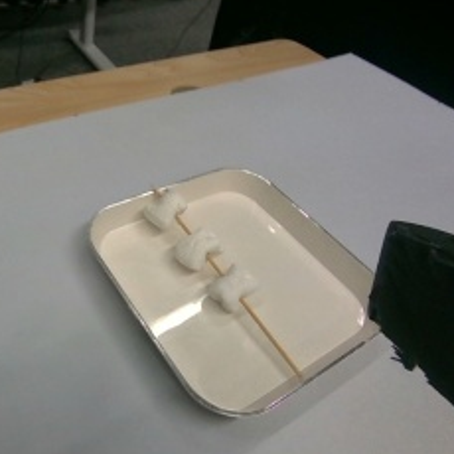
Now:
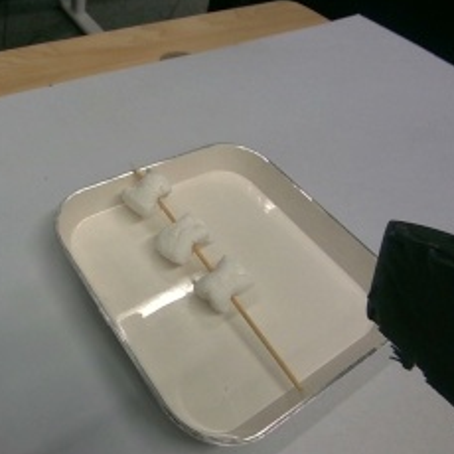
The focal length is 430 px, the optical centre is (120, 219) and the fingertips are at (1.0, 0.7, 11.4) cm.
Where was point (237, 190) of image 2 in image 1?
[244, 209]
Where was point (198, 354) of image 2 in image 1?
[212, 346]
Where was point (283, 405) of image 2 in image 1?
[285, 389]
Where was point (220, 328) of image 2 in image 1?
[231, 325]
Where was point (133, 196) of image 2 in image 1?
[153, 212]
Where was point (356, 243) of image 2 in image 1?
[349, 256]
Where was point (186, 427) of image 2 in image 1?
[204, 402]
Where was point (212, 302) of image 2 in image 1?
[223, 303]
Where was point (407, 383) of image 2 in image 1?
[394, 374]
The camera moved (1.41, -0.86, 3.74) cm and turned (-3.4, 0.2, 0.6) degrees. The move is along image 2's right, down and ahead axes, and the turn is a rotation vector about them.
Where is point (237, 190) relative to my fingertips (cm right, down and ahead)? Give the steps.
Match in image 1: (244, 209)
Lens distortion: small
Corrected for the turn = (244, 209) rotated by (3.4, -0.2, -0.6) degrees = (243, 182)
Disparity in y = 182 − 190 = -8 px, too small to triangulate
Depth ≈ 28.2 cm
Right of the camera = (x − centre x) × depth ÷ focal length = (237 − 120) × 28.2 ÷ 430 = 7.7 cm
Down from the camera = (y − centre y) × depth ÷ focal length = (190 − 219) × 28.2 ÷ 430 = -1.9 cm
Offset = (right, down, depth) − fingertips = (7.7, -1.9, 28.2) − (1.0, 0.7, 11.4) = (6.7, -2.6, 16.8) cm
Between the fingers? no
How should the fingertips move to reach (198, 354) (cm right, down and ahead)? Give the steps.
Match in image 1: (212, 346)
Lens distortion: small
Corrected for the turn = (212, 346) rotated by (3.4, -0.2, -0.6) degrees = (210, 318)
Disparity in y = 318 − 354 = -36 px
Pixels from centre = 318 − 219 = 99 px
Depth = (focal length × move down − pixels from centre × move ahead) ÷ disparity = (430 × (-0.86) − 99 × 3.74) ÷ (-36) = (-369.8 − 370.26) ÷ (-36) = -740.06 ÷ (-36) = 20.6 cm
Right of the camera = (x − centre x) × depth ÷ focal length = (198 − 120) × 20.6 ÷ 430 = 3.7 cm
Down from the camera = (y − centre y) × depth ÷ focal length = (354 − 219) × 20.6 ÷ 430 = 6.5 cm
Offset = (right, down, depth) − fingertips = (3.7, 6.5, 20.6) − (1.0, 0.7, 11.4) = (2.7, 5.8, 9.2) cm
Between the fingers? no
